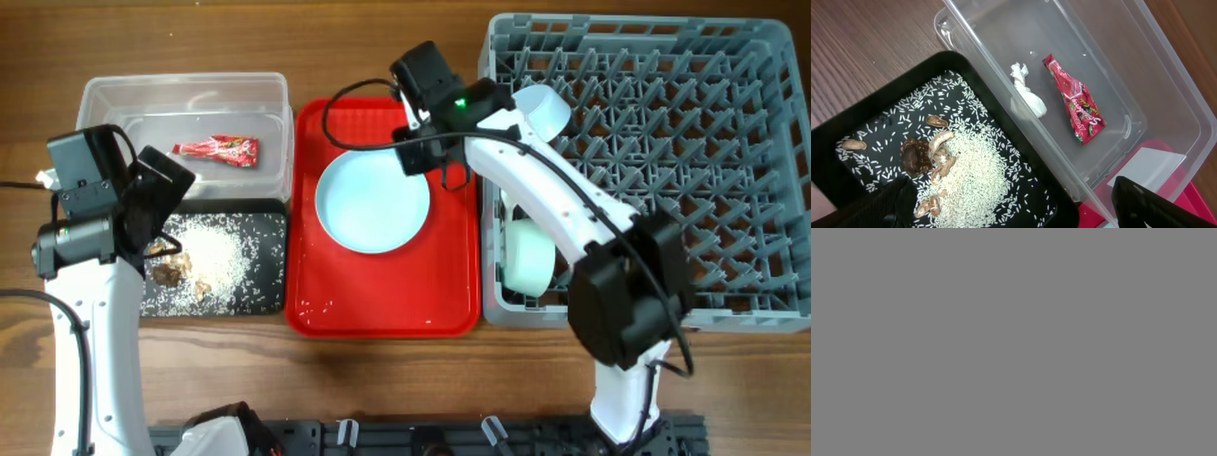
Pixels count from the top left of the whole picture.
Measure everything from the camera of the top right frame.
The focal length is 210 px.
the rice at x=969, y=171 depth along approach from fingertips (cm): 13.0
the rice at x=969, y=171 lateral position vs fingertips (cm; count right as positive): -5.5
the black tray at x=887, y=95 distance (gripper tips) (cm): 19.5
